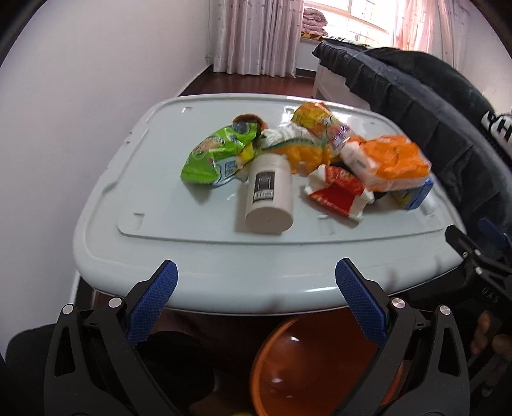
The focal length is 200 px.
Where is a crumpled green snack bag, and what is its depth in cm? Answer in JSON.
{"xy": [218, 154], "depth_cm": 21.6}
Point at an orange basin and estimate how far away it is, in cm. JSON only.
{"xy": [320, 365], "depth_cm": 32.2}
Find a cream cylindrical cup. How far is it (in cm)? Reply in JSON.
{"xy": [269, 193], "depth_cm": 17.9}
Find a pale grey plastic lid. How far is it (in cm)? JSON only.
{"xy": [106, 243], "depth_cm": 18.0}
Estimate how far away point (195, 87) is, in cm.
128.0
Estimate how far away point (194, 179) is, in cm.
22.3
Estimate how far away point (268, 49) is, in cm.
139.5
